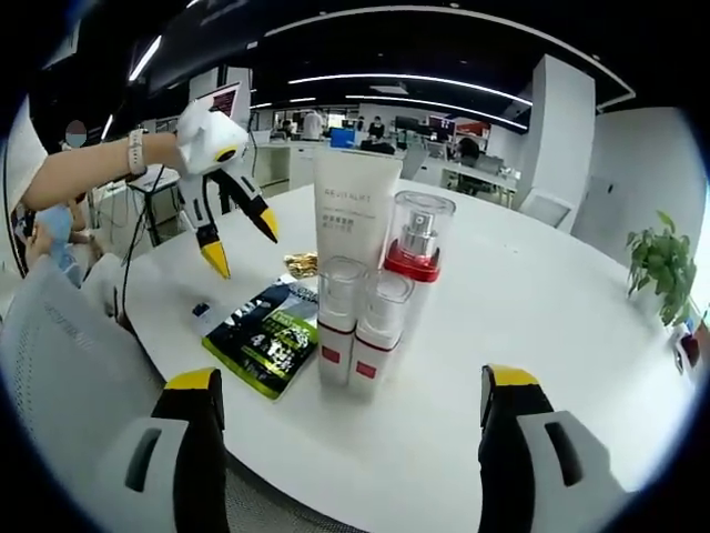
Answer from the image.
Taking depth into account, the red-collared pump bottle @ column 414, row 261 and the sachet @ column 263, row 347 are 177 millimetres apart.
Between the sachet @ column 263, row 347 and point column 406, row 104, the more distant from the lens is point column 406, row 104.
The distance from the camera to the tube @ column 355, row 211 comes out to 148 millimetres.
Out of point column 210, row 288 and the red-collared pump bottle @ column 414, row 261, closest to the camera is the red-collared pump bottle @ column 414, row 261.
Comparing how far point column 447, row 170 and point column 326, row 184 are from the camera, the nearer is point column 326, row 184.
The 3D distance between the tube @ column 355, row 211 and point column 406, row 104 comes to 5607 millimetres.
